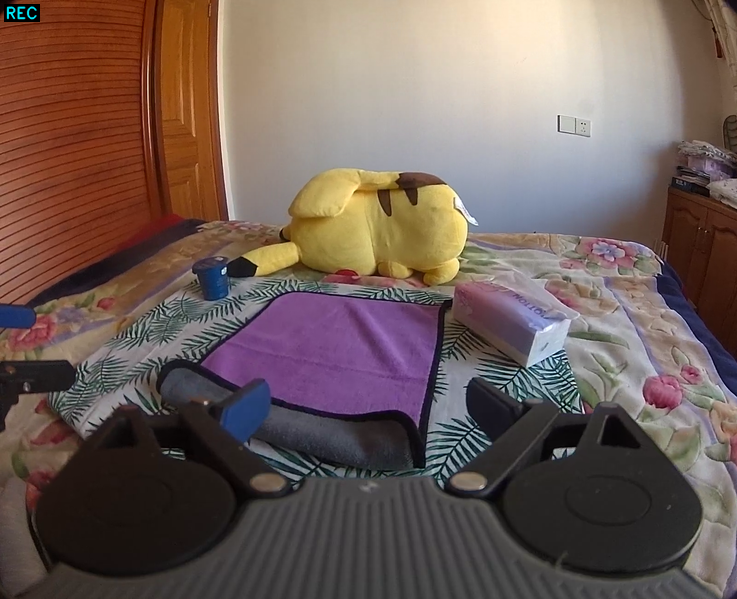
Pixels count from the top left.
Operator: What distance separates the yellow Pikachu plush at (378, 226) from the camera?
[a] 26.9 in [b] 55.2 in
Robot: a
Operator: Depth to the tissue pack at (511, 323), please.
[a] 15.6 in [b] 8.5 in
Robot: a
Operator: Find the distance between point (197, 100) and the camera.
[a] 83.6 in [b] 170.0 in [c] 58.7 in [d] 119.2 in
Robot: c
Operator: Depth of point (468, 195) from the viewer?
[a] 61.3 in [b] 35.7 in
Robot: a
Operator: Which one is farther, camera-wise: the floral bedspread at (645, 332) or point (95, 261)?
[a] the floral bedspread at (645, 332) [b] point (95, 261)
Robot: b
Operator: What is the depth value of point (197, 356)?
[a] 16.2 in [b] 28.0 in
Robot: a
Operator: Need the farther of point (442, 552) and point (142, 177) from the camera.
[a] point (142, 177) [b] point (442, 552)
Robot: a
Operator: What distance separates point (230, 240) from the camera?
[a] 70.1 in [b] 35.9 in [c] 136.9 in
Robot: b
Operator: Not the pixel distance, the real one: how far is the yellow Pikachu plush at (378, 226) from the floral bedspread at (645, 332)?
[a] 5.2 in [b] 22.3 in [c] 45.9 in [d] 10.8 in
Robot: b
